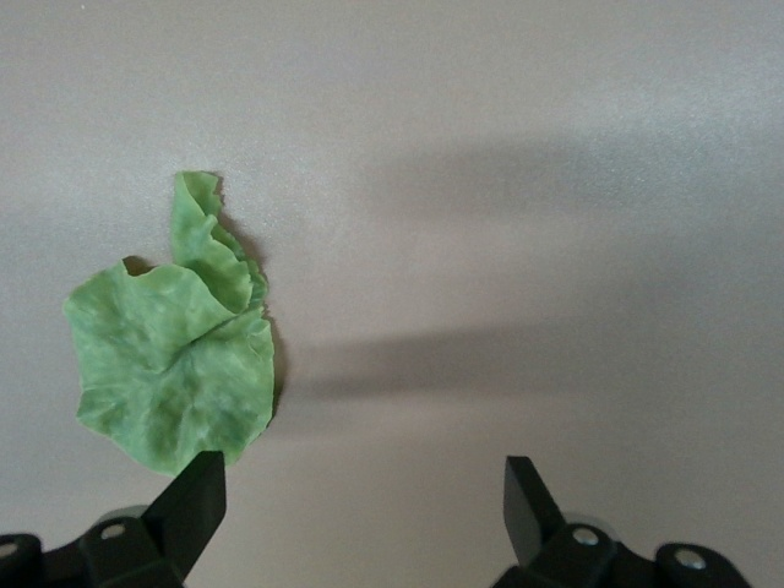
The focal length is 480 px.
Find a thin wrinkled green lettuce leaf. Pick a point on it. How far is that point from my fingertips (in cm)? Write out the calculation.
Where the fingertips would meet: at (366, 478), depth: about 16.4 cm
Thin wrinkled green lettuce leaf: at (173, 339), depth: about 21.5 cm
Forward = object depth - fingertip depth = 21.5 - 16.4 = 5.1 cm
Right of the fingertips: about -9.1 cm
Down from the fingertips: about -4.4 cm
Distance = sqrt(forward^2 + right^2 + down^2) = sqrt(5.1^2 + (-9.1)^2 + (-4.4)^2) = 11.3 cm
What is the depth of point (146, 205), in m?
0.218
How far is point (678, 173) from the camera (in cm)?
21.4
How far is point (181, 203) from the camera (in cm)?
20.8
